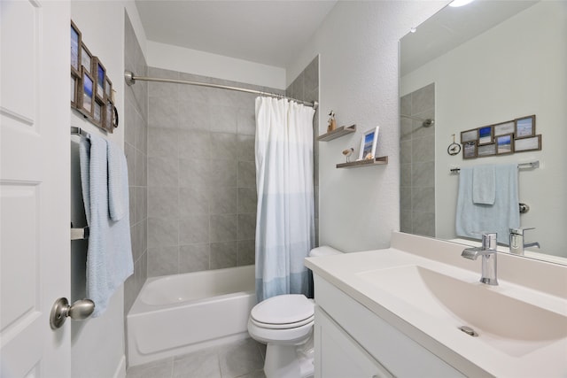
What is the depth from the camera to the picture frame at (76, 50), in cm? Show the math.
Edges: (75, 25), (75, 74)
Real span parallel to the image plane: about 17.9 cm
Apparent span = 74 - 25 = 49 px
Focal length: about 220 px
Distance from the camera = focal length * real span / apparent span = 220 * 17.9 / 49 = 80.4 cm
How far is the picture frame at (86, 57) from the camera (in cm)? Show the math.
Edges: (83, 41), (90, 73)
Real span parallel to the image plane: about 13.2 cm
Apparent span = sqrt((90 - 83)^2 + (73 - 41)^2) = 33 px
Distance from the camera = focal length * real span / apparent span = 220 * 13.2 / 33 = 88.0 cm
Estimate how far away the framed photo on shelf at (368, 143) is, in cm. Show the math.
Edges: (371, 129), (366, 159)
Real span parallel to the image plane: about 18.3 cm
Apparent span = sqrt((371 - 366)^2 + (159 - 129)^2) = 30 px
Distance from the camera = focal length * real span / apparent span = 220 * 18.3 / 30 = 134.2 cm
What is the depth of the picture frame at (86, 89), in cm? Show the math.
Edges: (86, 70), (86, 116)
Real span parallel to the image plane: about 18.4 cm
Apparent span = 116 - 70 = 46 px
Distance from the camera = focal length * real span / apparent span = 220 * 18.4 / 46 = 88.0 cm
